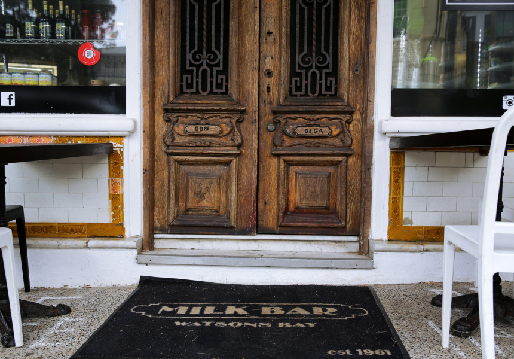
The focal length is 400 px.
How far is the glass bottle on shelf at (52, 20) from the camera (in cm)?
291.0
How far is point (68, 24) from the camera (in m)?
2.914
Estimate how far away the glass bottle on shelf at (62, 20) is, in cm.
291.8
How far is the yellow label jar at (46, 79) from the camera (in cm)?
289.6
